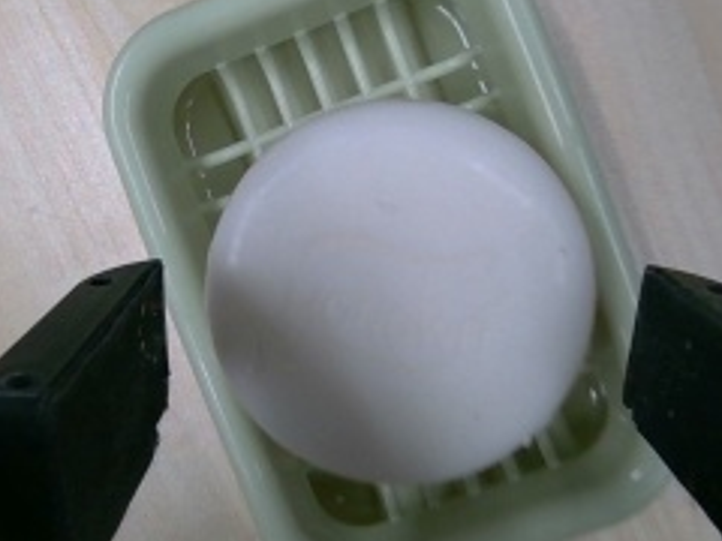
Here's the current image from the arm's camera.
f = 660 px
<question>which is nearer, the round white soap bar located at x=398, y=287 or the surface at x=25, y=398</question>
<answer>surface at x=25, y=398</answer>
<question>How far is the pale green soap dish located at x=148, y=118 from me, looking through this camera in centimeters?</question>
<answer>12.4</answer>
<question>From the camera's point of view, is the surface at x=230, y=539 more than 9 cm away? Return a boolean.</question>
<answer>true</answer>
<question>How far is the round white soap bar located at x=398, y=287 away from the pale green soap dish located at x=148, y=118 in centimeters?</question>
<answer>6.1</answer>
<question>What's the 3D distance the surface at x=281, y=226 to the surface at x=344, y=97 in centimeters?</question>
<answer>4.6</answer>
